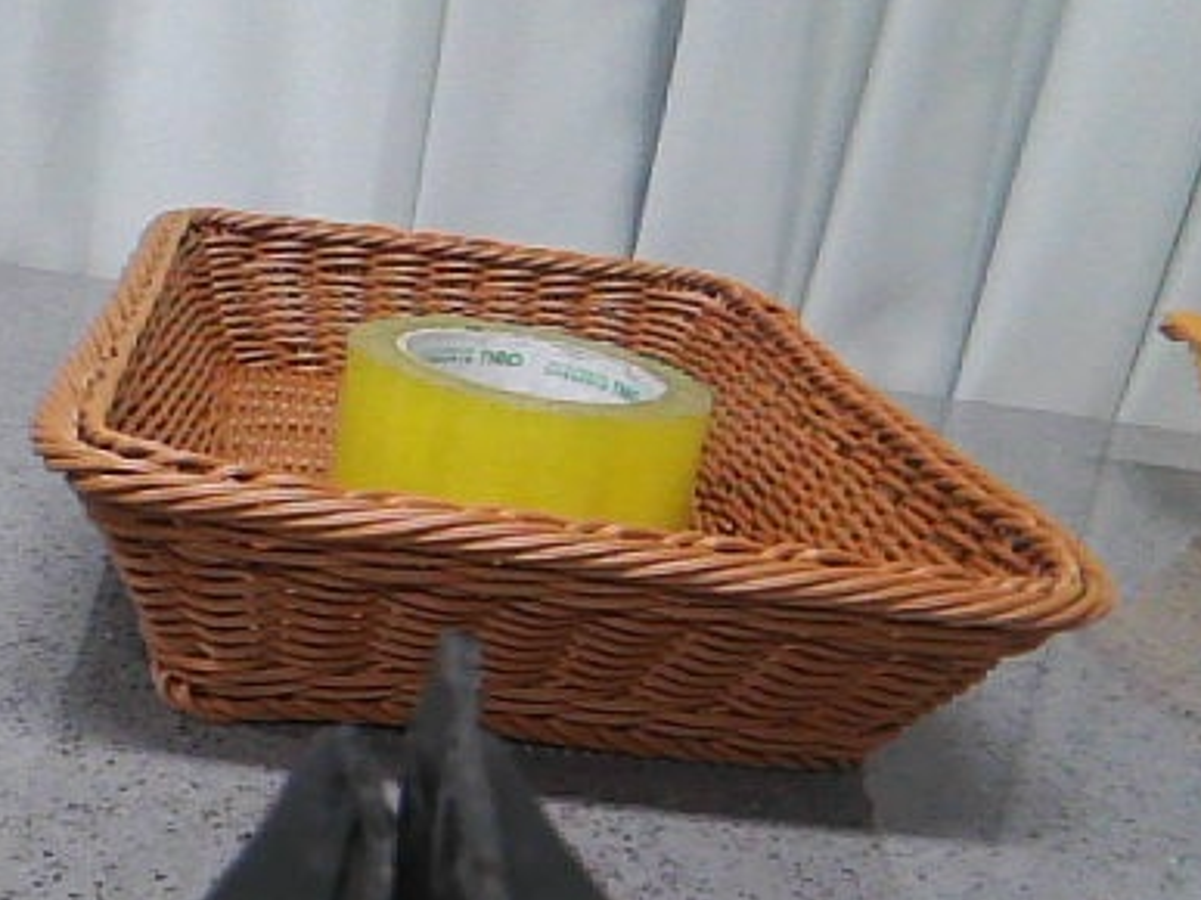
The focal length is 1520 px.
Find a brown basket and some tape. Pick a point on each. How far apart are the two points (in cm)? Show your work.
Brown basket: at (861, 572), depth ≈ 31.4 cm
Tape: at (460, 411), depth ≈ 40.7 cm
Offset in the image plane ≈ 8.9 cm
Depth offset = 40.7 - 31.4 = 9.3 cm
Total distance = √(offset in the image plane² + depth offset²) = √(8.9² + 9.3²) = 12.9 cm
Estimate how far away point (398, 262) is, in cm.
60.7
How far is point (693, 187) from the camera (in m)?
0.77
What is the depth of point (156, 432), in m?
0.42
